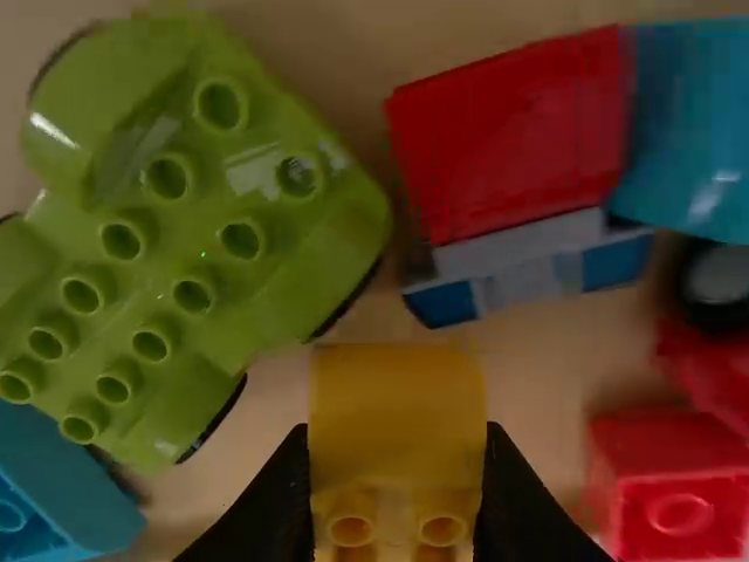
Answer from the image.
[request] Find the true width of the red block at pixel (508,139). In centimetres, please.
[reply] about 3.6 centimetres
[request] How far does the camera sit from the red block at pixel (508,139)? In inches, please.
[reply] about 2.8 inches
